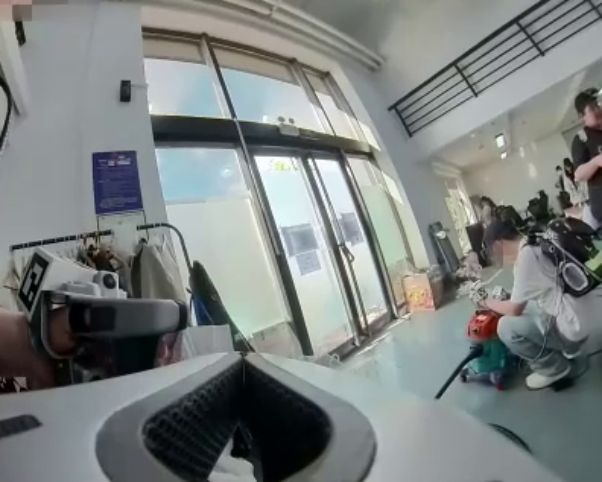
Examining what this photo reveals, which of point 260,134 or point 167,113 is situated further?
point 260,134

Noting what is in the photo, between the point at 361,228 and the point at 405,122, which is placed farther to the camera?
the point at 405,122

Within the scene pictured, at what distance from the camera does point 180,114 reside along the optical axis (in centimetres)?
197.3

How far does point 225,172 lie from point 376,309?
8.154 feet

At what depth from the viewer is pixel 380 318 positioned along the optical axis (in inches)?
117.90

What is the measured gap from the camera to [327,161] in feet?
10.62

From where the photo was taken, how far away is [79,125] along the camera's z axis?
104.6 centimetres

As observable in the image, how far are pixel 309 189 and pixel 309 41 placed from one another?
2990mm

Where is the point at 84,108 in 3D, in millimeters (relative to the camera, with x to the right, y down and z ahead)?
(-1540, -1028, 1082)

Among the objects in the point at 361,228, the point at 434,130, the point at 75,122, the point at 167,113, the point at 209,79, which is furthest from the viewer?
the point at 434,130

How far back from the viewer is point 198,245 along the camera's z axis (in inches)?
69.74

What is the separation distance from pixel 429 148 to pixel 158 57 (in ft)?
16.07

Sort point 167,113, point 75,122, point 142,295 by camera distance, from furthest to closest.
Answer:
point 167,113, point 75,122, point 142,295

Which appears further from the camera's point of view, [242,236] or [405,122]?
[405,122]

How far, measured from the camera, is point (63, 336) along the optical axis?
11.5 centimetres

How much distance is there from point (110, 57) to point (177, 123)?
947 mm

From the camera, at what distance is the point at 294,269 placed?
233.4cm

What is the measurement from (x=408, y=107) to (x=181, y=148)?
4.76 m

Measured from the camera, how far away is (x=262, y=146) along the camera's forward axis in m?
2.52

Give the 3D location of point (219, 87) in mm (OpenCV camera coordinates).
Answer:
(-897, -1877, 2353)

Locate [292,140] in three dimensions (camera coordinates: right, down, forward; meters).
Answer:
(-0.073, -1.260, 2.780)

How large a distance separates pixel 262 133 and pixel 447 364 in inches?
115.19

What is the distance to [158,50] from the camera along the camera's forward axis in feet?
6.75
